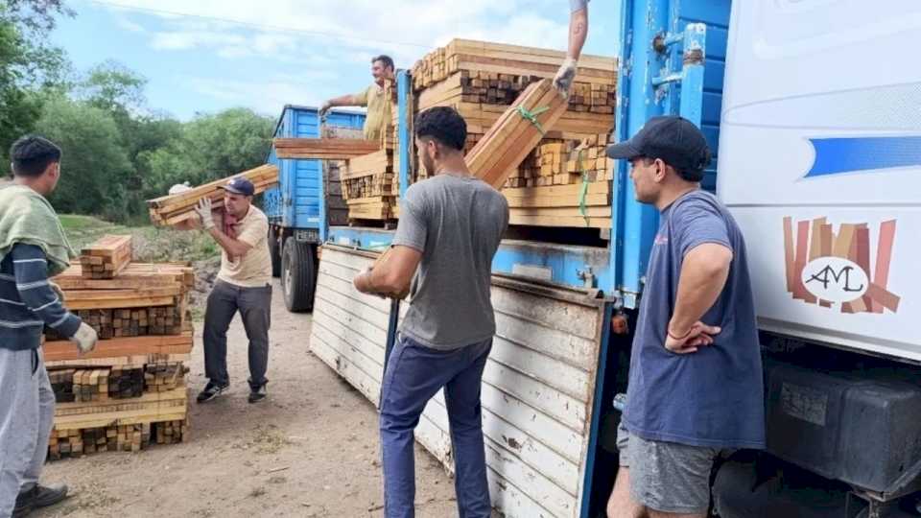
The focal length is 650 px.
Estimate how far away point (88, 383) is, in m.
4.254
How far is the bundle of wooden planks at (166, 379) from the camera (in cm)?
445.7
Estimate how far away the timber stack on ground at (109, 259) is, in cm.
431.6
